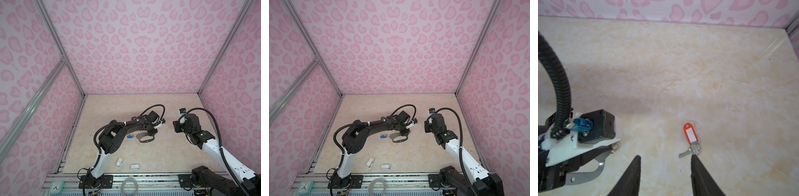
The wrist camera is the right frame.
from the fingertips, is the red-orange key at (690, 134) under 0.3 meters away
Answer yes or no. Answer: Yes
